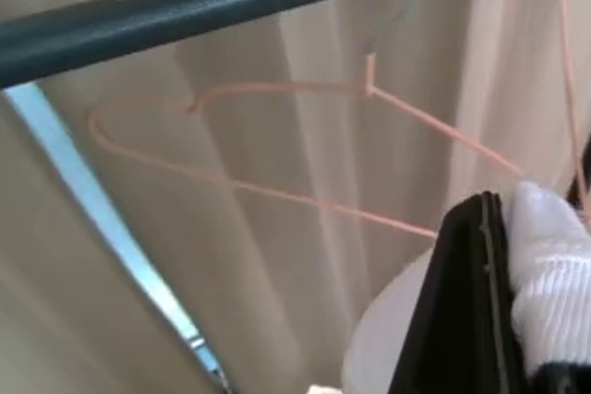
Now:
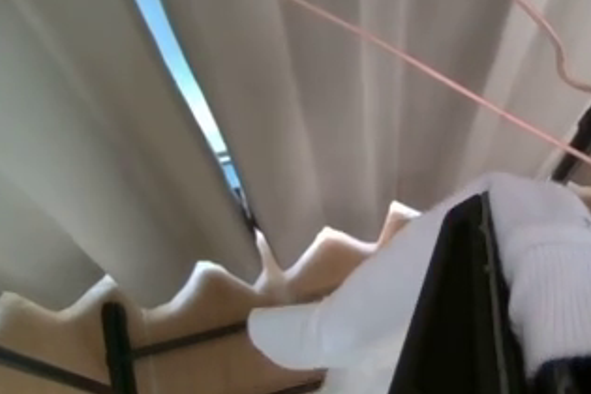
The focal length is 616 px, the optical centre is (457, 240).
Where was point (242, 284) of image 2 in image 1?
out of view
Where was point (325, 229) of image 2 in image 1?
[312, 388]
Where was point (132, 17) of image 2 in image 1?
[94, 244]
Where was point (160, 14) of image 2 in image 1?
[121, 233]
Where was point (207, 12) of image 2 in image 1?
[167, 220]
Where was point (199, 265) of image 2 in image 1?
out of view
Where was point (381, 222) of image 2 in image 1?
hidden
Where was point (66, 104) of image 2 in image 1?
[33, 338]
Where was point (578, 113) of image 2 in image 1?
hidden
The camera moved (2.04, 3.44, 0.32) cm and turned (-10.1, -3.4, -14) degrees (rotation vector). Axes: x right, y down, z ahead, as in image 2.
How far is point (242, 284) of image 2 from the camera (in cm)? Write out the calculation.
Match in image 1: out of view, so can't triangulate
Estimated depth: about 135.9 cm
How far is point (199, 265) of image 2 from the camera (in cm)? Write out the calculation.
Match in image 1: out of view, so can't triangulate
Estimated depth: about 135.7 cm
